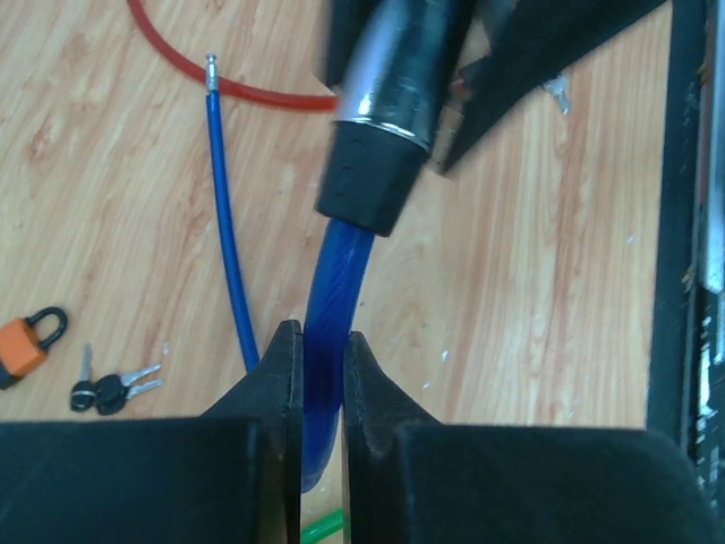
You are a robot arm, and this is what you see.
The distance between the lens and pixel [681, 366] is 13.9 inches.
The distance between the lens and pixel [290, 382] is 3.9 inches.
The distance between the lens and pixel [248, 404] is 3.4 inches.
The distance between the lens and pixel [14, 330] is 14.9 inches.
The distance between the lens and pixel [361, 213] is 4.3 inches.
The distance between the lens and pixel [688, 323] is 14.2 inches.
